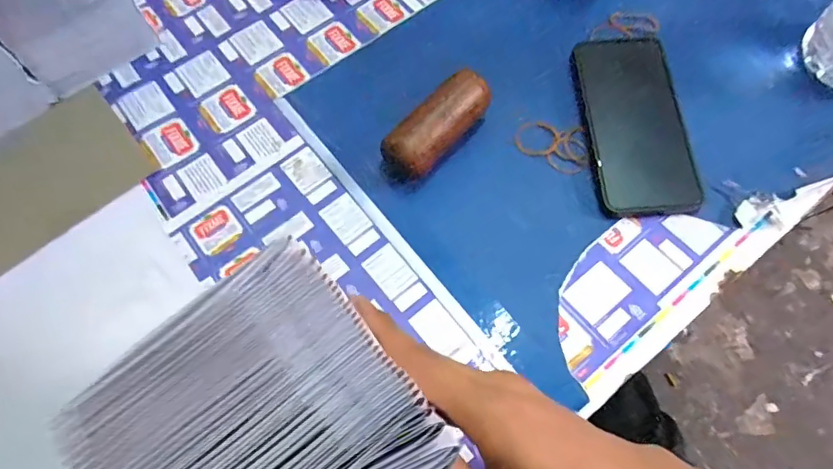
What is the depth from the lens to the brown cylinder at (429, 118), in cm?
41.0
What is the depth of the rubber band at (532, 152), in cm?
42.7
